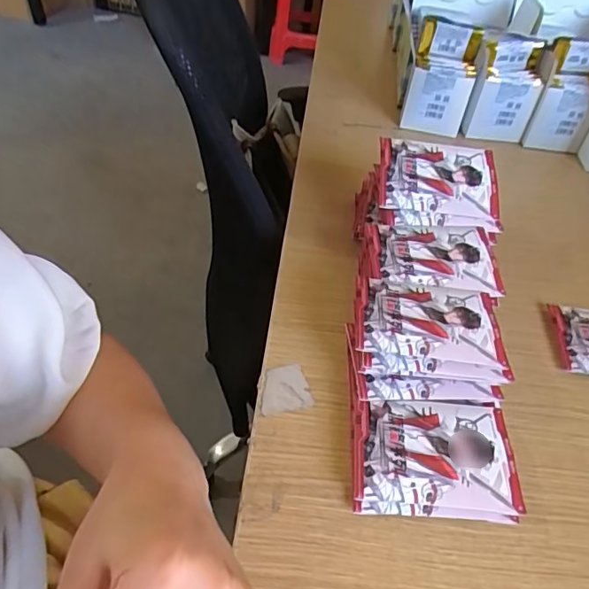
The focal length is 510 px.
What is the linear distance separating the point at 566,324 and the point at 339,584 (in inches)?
11.31

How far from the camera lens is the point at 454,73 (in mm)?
622

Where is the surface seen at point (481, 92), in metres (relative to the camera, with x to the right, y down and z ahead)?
(0.231, -0.248, 0.642)

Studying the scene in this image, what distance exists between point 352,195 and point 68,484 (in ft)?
1.28

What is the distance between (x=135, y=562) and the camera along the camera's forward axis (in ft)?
0.57

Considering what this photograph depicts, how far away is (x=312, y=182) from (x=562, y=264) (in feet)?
0.91

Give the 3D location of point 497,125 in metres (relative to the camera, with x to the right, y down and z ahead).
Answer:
(0.263, -0.218, 0.673)

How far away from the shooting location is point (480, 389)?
351 millimetres

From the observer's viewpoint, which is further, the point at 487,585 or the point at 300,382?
the point at 300,382

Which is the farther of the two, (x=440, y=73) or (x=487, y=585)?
(x=440, y=73)

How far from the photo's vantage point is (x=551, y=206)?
584 mm

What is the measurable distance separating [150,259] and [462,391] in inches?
56.77

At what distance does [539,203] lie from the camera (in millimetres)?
588

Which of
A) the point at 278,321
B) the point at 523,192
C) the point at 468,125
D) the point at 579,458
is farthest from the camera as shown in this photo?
the point at 468,125

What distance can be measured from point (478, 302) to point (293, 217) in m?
0.22

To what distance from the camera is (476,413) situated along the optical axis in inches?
13.41

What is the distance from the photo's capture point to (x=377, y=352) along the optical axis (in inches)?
13.15

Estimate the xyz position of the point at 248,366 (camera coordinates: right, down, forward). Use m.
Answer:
(-0.068, 0.108, 0.763)

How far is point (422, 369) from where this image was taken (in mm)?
339

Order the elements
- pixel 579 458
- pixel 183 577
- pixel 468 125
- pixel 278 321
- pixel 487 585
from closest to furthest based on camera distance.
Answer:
pixel 183 577, pixel 487 585, pixel 579 458, pixel 278 321, pixel 468 125

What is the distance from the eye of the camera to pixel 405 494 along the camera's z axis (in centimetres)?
29.7

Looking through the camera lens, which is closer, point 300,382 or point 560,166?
point 300,382

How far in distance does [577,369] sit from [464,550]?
18.6 cm
